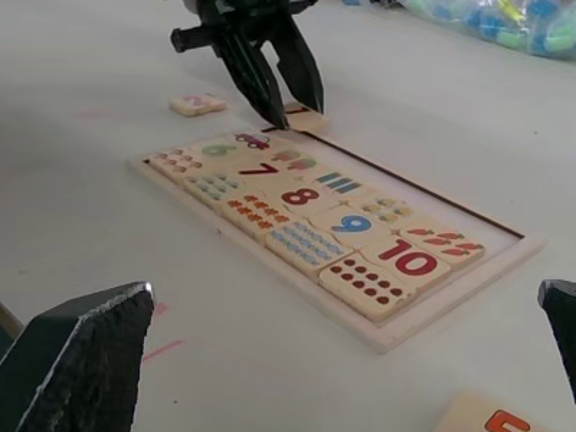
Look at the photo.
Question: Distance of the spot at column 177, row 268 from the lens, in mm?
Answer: About 250 millimeters.

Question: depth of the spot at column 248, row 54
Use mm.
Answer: About 379 millimeters.

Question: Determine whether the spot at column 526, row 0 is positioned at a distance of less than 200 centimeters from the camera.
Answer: Yep.

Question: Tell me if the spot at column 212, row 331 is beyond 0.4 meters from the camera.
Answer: Nope.

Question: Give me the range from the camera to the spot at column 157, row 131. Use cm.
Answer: About 38.1 centimeters.

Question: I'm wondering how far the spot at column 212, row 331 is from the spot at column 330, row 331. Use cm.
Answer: About 4.6 centimeters.

